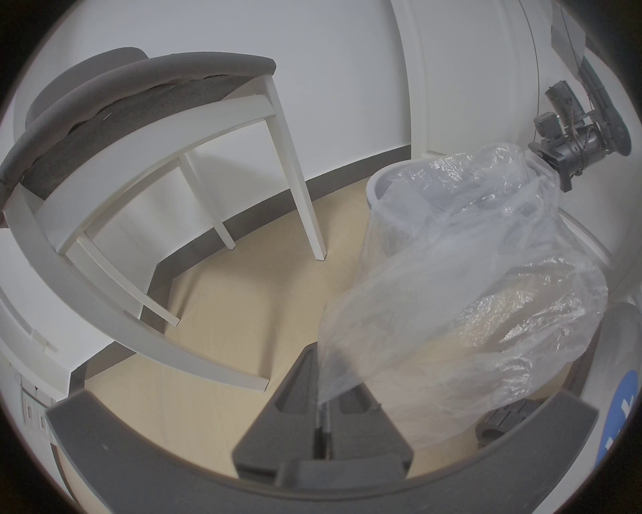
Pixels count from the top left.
- the point at (339,255)/the point at (358,131) closer to camera: The point at (339,255).
- depth margin the point at (213,388) over the point at (430,190): 2.6 in.
- Distance (the point at (339,255), the point at (289,182)): 9.3 in.
- the point at (255,400) camera range: 10.3 in.
